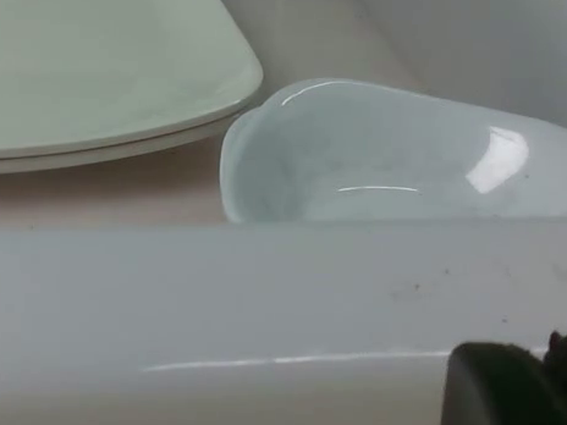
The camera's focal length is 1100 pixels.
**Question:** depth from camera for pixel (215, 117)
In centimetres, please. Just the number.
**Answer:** 40.5

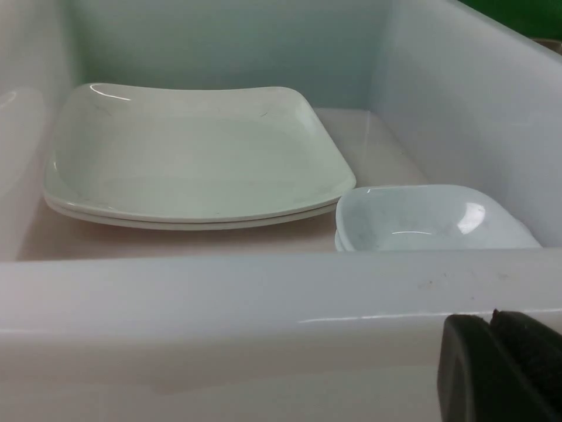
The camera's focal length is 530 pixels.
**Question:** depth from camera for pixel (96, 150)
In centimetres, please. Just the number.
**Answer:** 46.2

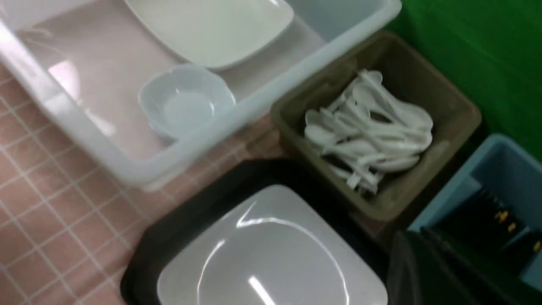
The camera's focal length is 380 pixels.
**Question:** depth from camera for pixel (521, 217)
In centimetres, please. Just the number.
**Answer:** 63.3

